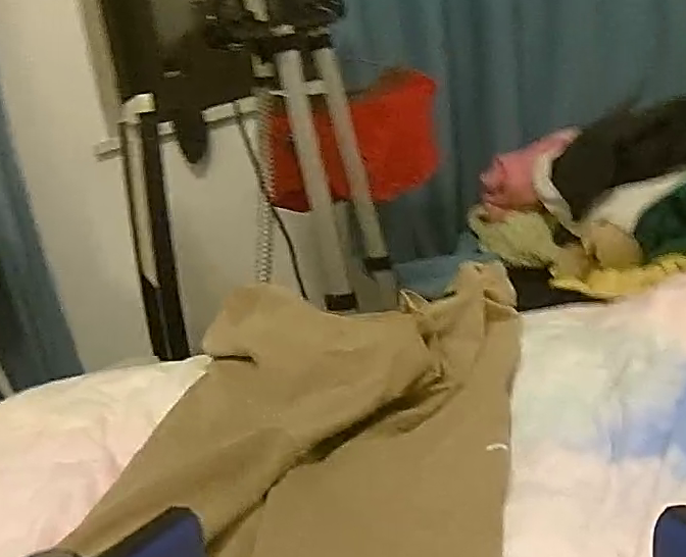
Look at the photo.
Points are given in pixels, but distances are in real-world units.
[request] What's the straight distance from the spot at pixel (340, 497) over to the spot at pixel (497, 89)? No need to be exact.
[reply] The distance is about 1.3 m.
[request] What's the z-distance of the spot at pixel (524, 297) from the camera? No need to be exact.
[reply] About 1.2 m.
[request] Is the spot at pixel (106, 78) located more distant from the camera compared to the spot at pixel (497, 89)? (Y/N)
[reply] Y
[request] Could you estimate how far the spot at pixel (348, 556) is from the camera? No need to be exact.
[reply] Maybe 0.4 m.
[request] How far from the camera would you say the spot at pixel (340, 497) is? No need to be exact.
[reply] About 0.4 m from the camera.
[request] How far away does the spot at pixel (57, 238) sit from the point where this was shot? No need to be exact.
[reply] Estimated at 2.0 m.
